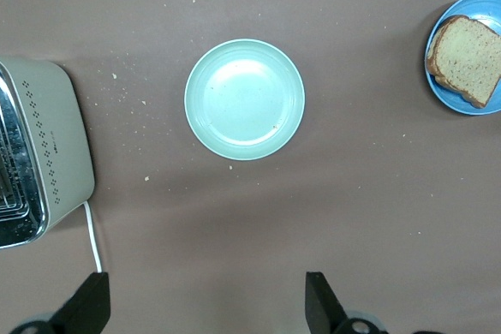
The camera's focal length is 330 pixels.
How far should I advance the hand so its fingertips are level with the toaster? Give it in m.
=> 0.237
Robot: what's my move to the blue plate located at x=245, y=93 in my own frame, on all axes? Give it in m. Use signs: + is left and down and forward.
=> [-0.036, -0.128, +0.410]
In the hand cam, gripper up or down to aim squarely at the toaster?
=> up
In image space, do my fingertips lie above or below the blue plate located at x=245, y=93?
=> below
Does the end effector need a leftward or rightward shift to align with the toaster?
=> left
